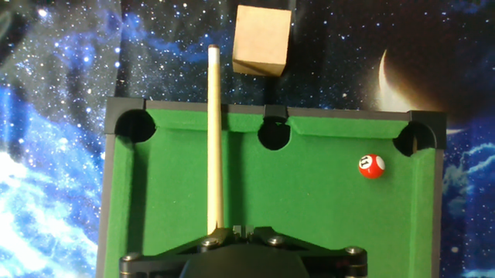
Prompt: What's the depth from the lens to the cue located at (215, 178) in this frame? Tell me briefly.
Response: 13.5 inches.

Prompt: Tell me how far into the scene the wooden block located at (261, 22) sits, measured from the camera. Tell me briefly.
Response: Estimated at 14.8 inches.

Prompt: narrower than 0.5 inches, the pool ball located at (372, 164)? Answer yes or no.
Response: No.

